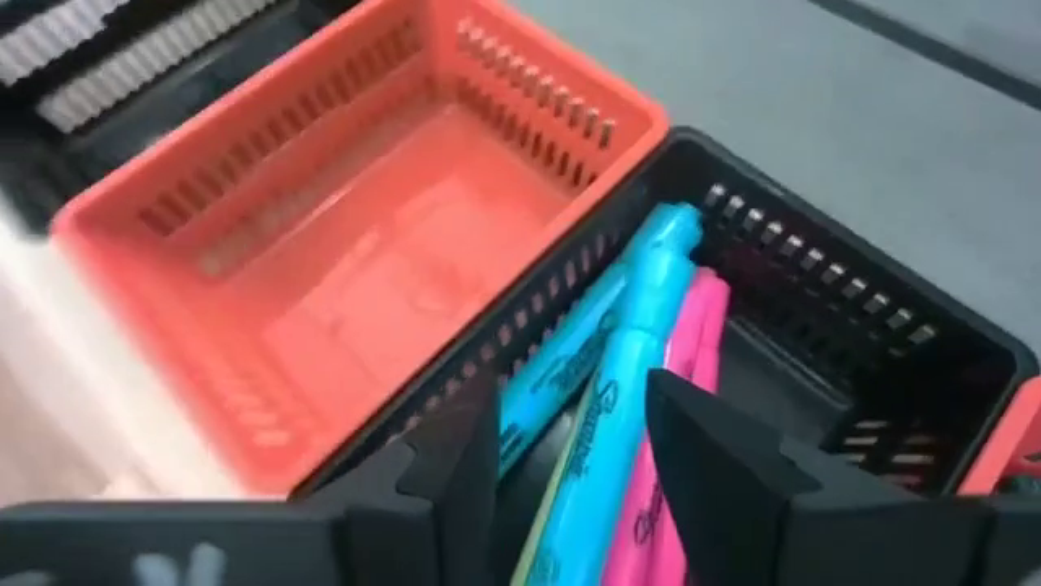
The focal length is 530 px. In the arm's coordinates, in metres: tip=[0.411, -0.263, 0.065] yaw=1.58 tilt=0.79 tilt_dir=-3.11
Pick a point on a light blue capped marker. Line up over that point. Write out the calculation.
Light blue capped marker: pixel (610, 399)
Where the gripper would land: (559, 440)
Error right in the image: about 0.012 m
Error up in the image: about 0.005 m
Image right, in the arm's axes = (cos(yaw), sin(yaw)) = (cos(1.58), sin(1.58)) = (-0.009, 1.000)
Image up, in the arm's axes = (-sin(yaw), cos(yaw)) = (-1.000, -0.009)
Move = error right * image right + error up * image up = 0.012 * (-0.009, 1.000) + 0.005 * (-1.000, -0.009) = (-0.005, 0.012) m
New position = tip + move = (0.411, -0.263) + (-0.005, 0.012) = (0.406, -0.251) m
Length of the move = sqrt((-0.005)^2 + 0.012^2) = 0.013 m
Lined up before moving (within 0.02 m)? 0.013 < 0.02, so yes
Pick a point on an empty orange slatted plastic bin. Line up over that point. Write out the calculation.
Empty orange slatted plastic bin: pixel (350, 251)
Where the gripper would land: (559, 440)
Error right in the image: about -0.080 m
Error up in the image: about 0.073 m
Image right, in the arm's axes = (cos(yaw), sin(yaw)) = (cos(1.58), sin(1.58)) = (-0.009, 1.000)
Image up, in the arm's axes = (-sin(yaw), cos(yaw)) = (-1.000, -0.009)
Move = error right * image right + error up * image up = -0.080 * (-0.009, 1.000) + 0.073 * (-1.000, -0.009) = (-0.072, -0.081) m
New position = tip + move = (0.411, -0.263) + (-0.072, -0.081) = (0.339, -0.344) m
Length of the move = sqrt((-0.072)^2 + (-0.081)^2) = 0.108 m
Lined up before moving (within 0.02 m)? 0.108 >= 0.02, so no
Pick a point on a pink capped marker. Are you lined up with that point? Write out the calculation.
Pink capped marker: pixel (641, 508)
Where the gripper would land: (559, 440)
Error right in the image: about 0.020 m
Error up in the image: about -0.022 m
Image right, in the arm's axes = (cos(yaw), sin(yaw)) = (cos(1.58), sin(1.58)) = (-0.009, 1.000)
Image up, in the arm's axes = (-sin(yaw), cos(yaw)) = (-1.000, -0.009)
Move = error right * image right + error up * image up = 0.020 * (-0.009, 1.000) + (-0.022) * (-1.000, -0.009) = (0.022, 0.020) m
New position = tip + move = (0.411, -0.263) + (0.022, 0.020) = (0.433, -0.243) m
Length of the move = sqrt(0.022^2 + 0.020^2) = 0.030 m
Lined up (within 0.02 m)? 0.030 >= 0.02, so no
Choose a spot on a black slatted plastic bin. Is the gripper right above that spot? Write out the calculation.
Black slatted plastic bin: pixel (846, 349)
Where the gripper would land: (559, 440)
Error right in the image: about 0.090 m
Error up in the image: about 0.025 m
Image right, in the arm's axes = (cos(yaw), sin(yaw)) = (cos(1.58), sin(1.58)) = (-0.009, 1.000)
Image up, in the arm's axes = (-sin(yaw), cos(yaw)) = (-1.000, -0.009)
Move = error right * image right + error up * image up = 0.090 * (-0.009, 1.000) + 0.025 * (-1.000, -0.009) = (-0.026, 0.090) m
New position = tip + move = (0.411, -0.263) + (-0.026, 0.090) = (0.385, -0.173) m
Length of the move = sqrt((-0.026)^2 + 0.090^2) = 0.094 m
Lined up (within 0.02 m)? 0.094 >= 0.02, so no
